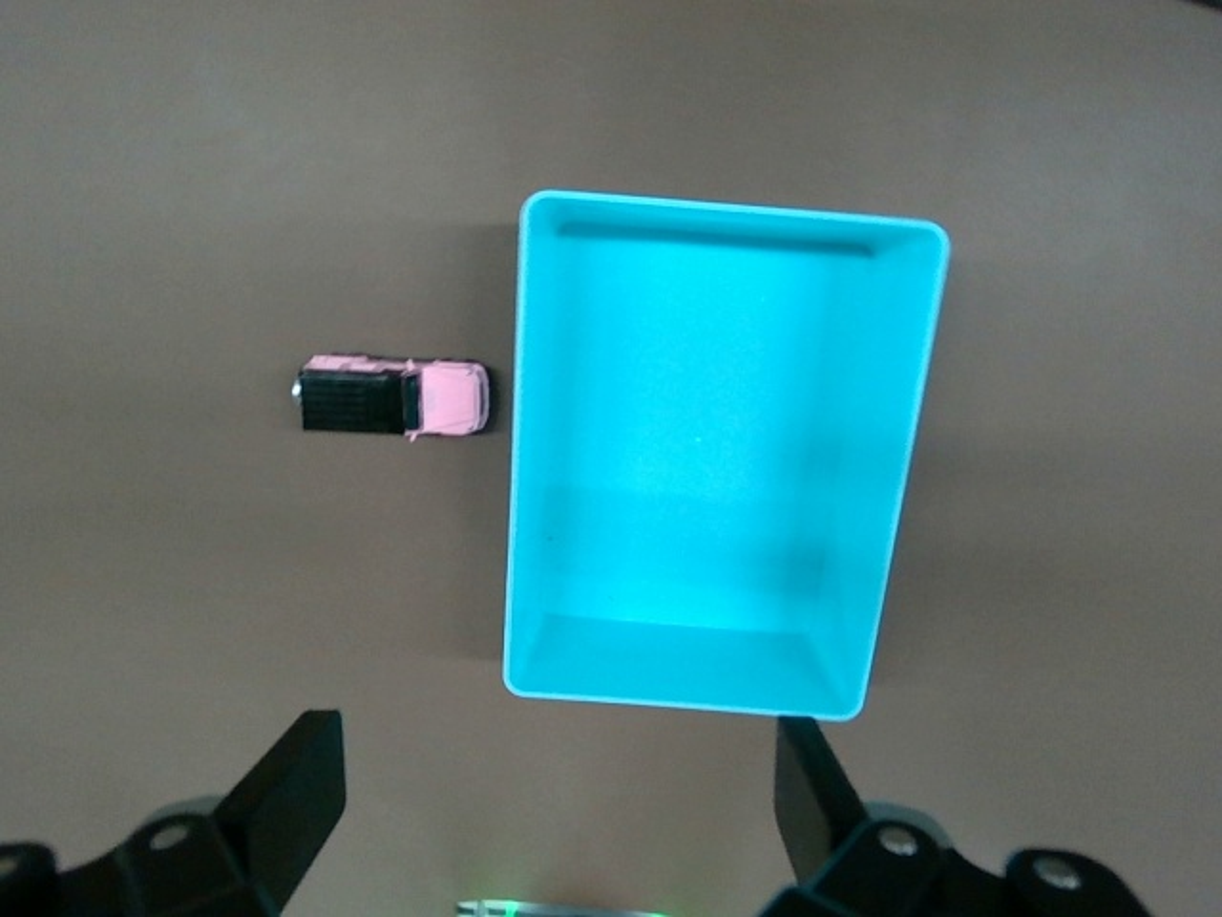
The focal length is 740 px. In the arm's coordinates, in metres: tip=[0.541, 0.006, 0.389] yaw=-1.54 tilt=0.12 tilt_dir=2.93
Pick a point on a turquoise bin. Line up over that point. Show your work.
Turquoise bin: pixel (722, 358)
Spot straight below the gripper: (610, 419)
Offset right in the picture ≈ 0.081 m
Offset up in the picture ≈ 0.044 m
Picture right, in the arm's axes = (cos(yaw), sin(yaw)) = (cos(-1.54), sin(-1.54)) = (0.031, -1.000)
Picture up, in the arm's axes = (-sin(yaw), cos(yaw)) = (1.000, 0.031)
Move = offset right × picture right + offset up × picture up = 0.081 × (0.031, -1.000) + 0.044 × (1.000, 0.031) = (0.047, -0.080) m
Goal = tip + move = (0.541, 0.006) + (0.047, -0.080) = (0.588, -0.074) m
Distance to move = √(0.047² + (-0.080)²) = 0.093 m
Lined up before moving (within 0.02 m)? 0.093 ≥ 0.02, so no
